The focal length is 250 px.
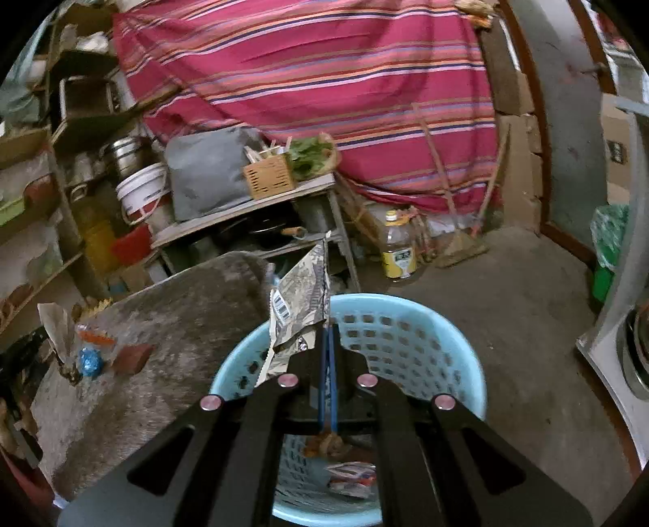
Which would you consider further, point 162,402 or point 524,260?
point 524,260

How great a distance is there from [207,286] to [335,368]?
0.428m

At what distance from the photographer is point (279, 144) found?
1056 millimetres

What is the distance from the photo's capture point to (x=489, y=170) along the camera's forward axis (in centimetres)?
111.2

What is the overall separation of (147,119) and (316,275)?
59.60 inches

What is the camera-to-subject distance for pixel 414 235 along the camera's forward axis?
107.3 centimetres

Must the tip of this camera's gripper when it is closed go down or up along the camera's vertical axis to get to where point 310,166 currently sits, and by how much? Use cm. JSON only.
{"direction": "up", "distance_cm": 42.2}

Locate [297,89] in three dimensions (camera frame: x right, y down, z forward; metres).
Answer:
(-0.125, -0.803, 0.922)

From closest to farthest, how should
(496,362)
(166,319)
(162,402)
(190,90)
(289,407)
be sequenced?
(289,407) → (162,402) → (166,319) → (496,362) → (190,90)

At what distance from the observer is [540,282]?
807 mm

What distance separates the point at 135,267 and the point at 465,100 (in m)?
1.721

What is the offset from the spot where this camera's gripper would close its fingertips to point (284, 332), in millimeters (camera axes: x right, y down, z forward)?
(-23, 0, 4)

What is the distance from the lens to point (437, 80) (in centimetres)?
90.4

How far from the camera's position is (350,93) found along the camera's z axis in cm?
94.2

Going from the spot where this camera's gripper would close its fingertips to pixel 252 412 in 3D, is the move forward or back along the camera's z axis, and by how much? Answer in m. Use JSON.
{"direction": "back", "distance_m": 0.068}

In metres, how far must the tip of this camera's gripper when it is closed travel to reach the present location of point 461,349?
0.138

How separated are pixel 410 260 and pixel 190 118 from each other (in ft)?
4.077

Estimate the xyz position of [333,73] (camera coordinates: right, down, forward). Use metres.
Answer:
(0.038, -0.883, 0.898)

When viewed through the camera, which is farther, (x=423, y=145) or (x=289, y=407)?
(x=423, y=145)

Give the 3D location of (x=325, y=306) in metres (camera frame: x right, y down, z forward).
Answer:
(0.000, 0.021, 0.127)

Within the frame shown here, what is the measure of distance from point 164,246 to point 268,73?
0.902 m

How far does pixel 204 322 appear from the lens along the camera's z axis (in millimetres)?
339

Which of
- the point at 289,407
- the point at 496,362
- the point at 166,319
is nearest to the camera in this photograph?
the point at 289,407

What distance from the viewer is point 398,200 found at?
47.46 inches

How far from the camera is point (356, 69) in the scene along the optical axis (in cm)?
88.8

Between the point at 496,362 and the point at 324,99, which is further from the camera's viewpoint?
the point at 324,99

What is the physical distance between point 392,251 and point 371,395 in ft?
3.370
